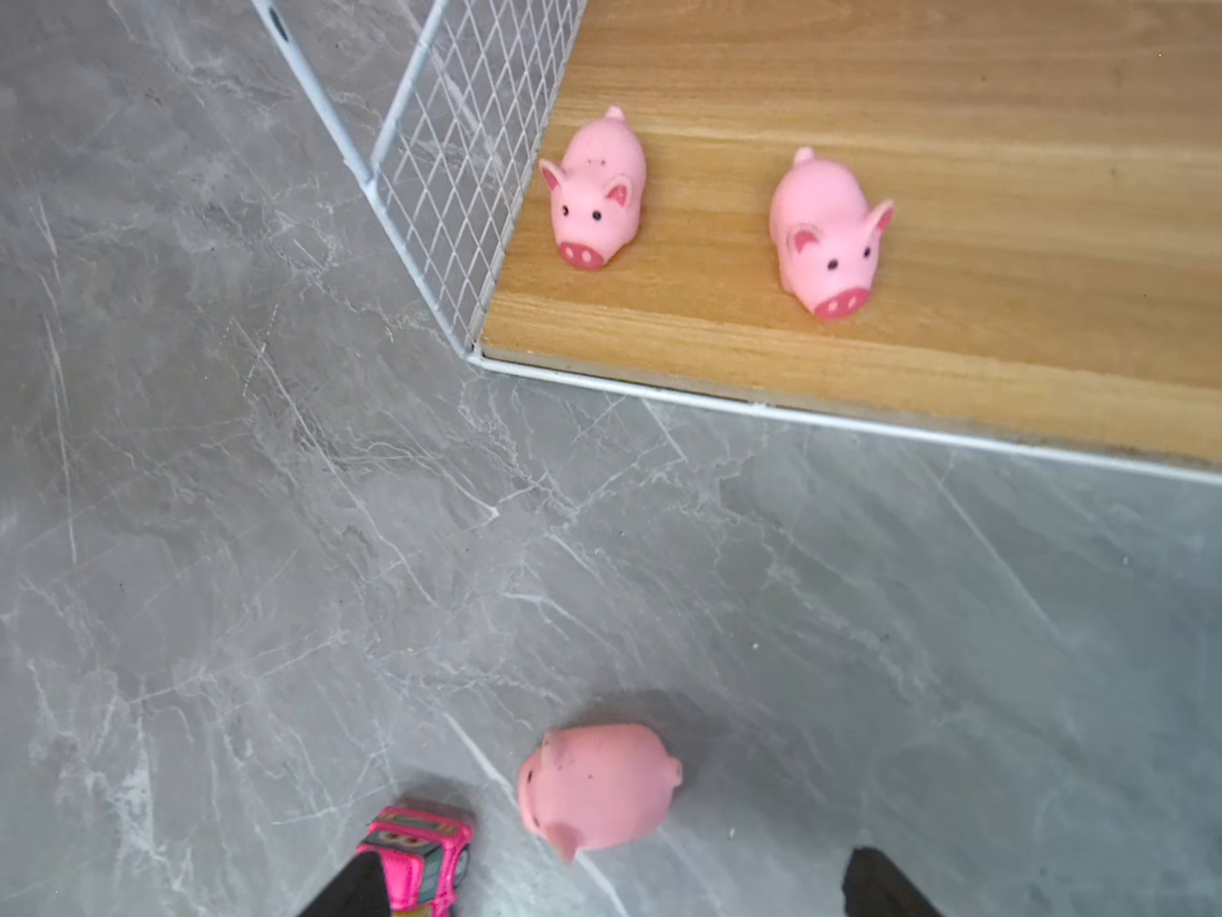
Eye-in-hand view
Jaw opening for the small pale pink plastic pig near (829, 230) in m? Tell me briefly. I'd say 0.036 metres.
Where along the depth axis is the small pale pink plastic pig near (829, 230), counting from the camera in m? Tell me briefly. Estimated at 0.189 metres.
